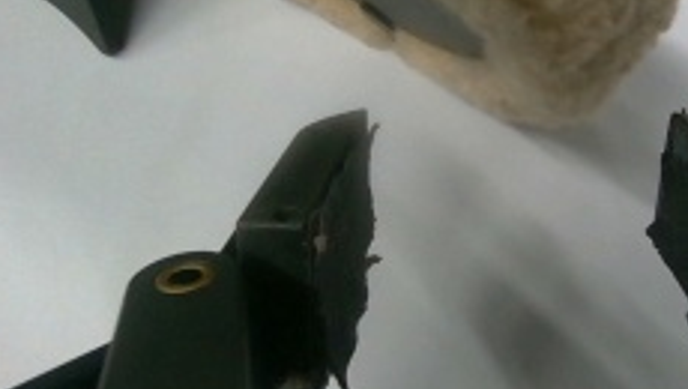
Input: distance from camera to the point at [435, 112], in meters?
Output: 0.156 meters.
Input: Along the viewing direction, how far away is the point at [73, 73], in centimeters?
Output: 19.2 centimeters.
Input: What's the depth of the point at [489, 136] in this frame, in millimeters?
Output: 150 millimeters.
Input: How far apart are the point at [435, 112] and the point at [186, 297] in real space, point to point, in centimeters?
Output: 9.8 centimeters.
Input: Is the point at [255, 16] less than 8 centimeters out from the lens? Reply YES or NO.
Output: NO.
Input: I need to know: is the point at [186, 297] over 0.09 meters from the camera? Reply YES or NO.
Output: NO.
